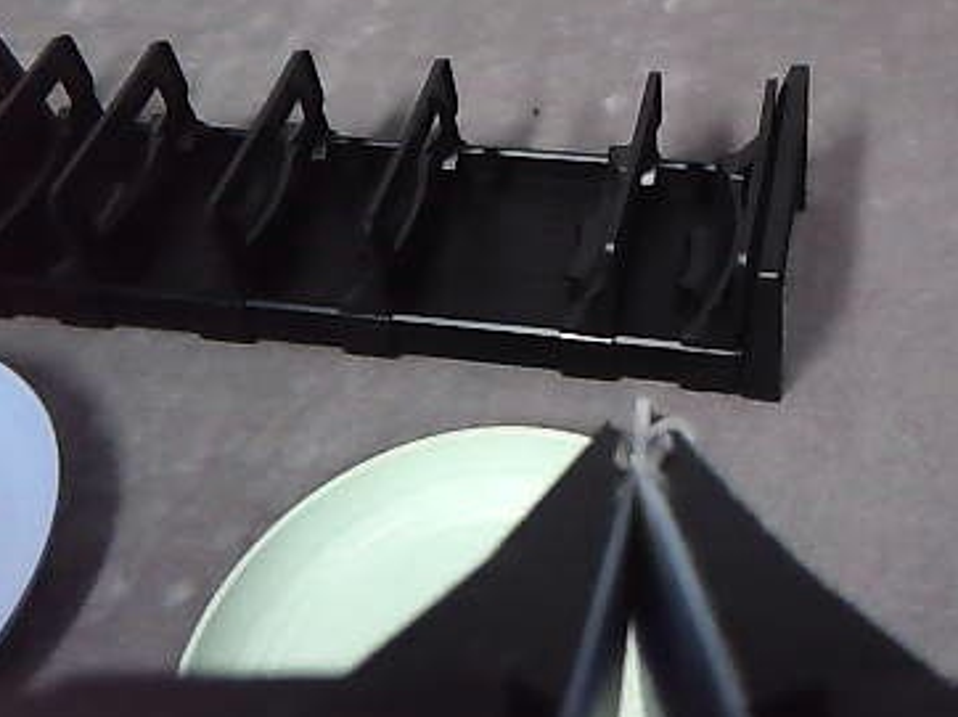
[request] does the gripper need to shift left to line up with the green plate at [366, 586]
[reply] Yep.
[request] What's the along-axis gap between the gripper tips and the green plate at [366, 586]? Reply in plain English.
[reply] The axial distance from the jaws to the green plate at [366, 586] is 25.0 centimetres.
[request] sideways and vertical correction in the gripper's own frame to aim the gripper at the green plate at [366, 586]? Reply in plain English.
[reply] The in-plane displacement from the gripper axis to the green plate at [366, 586] amounts to 10.4 centimetres left and 21.5 centimetres down.
